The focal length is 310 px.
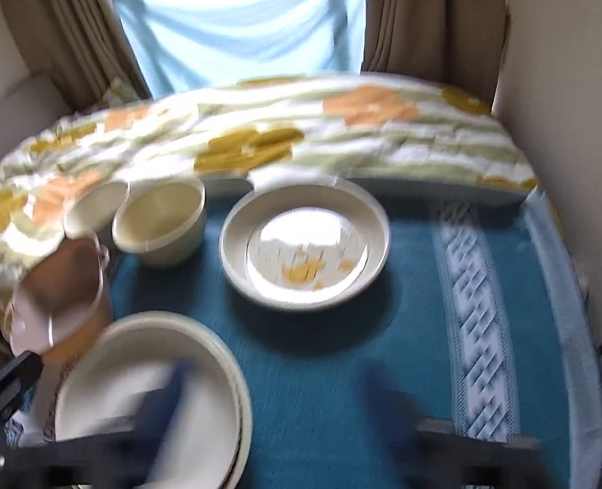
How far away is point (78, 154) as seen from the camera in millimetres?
815

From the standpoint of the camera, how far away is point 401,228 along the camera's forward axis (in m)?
0.323

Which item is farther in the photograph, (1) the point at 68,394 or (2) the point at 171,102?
(2) the point at 171,102

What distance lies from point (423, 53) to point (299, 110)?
617 mm

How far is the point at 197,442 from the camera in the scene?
0.174m

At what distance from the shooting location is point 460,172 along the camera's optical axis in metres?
0.640

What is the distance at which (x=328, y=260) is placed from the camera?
0.977ft

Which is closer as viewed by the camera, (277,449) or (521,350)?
(277,449)

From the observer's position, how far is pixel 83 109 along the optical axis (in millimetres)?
1218

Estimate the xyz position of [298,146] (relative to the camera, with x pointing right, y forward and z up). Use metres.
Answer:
(-0.002, 0.730, 0.237)

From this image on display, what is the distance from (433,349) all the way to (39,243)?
0.868 meters

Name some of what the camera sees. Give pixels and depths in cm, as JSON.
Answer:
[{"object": "pink square bowl", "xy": [59, 298], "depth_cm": 28.9}, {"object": "floral quilt", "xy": [272, 141], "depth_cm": 75.9}, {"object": "teal tablecloth", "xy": [322, 345], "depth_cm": 25.1}]

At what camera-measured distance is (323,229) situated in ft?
1.056

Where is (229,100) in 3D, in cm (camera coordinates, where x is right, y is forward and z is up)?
(-22.3, 93.5, 48.0)

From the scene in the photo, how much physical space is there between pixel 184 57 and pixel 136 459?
1.545 metres

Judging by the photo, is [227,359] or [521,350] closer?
[227,359]

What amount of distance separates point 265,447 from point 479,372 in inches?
7.38

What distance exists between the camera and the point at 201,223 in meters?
0.309
